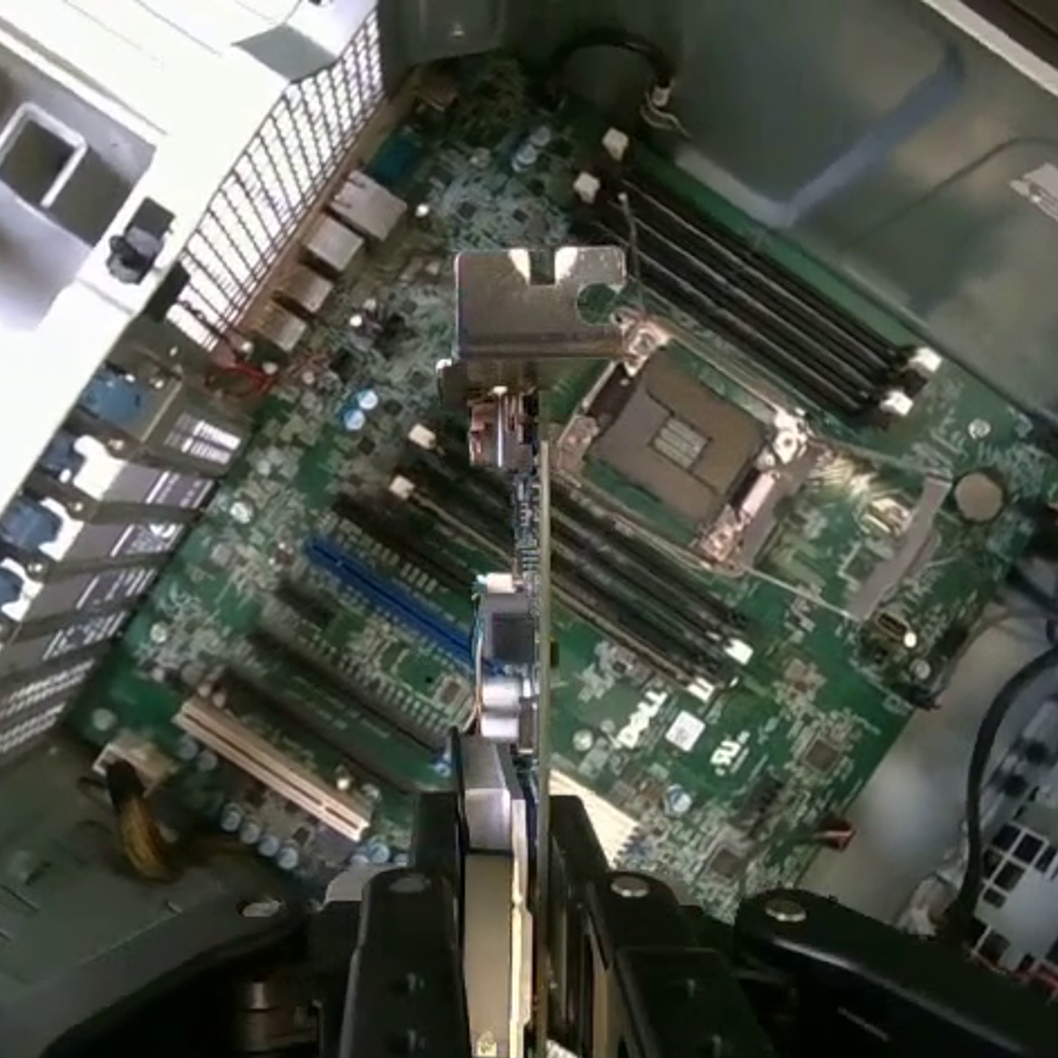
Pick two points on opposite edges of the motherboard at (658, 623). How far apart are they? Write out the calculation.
Physical span ≈ 29.1 cm
Endpoints: (253, 383), (881, 756)
Apparent span = sqrt((881 - 253)^2 + (756 - 383)^2) = 730 px
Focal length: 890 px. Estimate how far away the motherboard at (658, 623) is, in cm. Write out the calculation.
Depth = focal length * physical span / apparent span = 890 * 29.1 / 730 = 35.5 cm
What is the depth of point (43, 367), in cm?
20.0
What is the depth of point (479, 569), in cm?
35.3
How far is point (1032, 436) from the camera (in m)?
0.354
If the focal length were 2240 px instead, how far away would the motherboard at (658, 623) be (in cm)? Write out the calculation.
Depth = focal length * physical span / apparent span = 2240 * 29.1 / 730 = 89.3 cm
